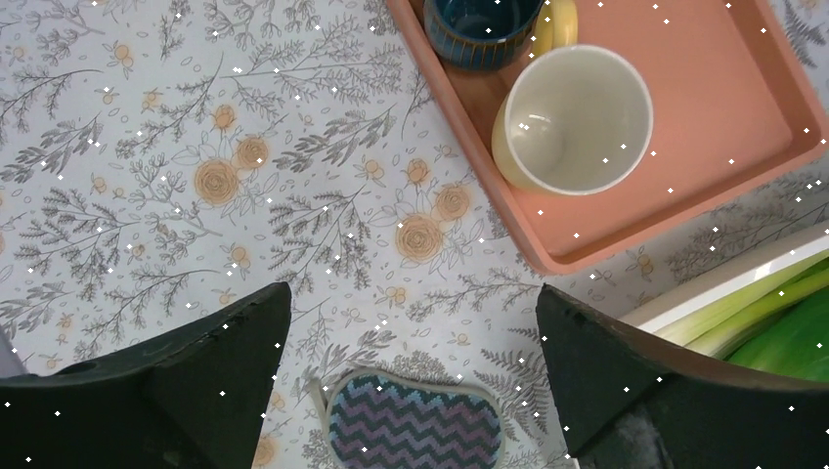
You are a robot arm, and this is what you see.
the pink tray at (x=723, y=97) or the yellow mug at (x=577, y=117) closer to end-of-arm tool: The yellow mug.
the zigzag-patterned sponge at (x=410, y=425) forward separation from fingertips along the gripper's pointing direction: 2.3 cm.
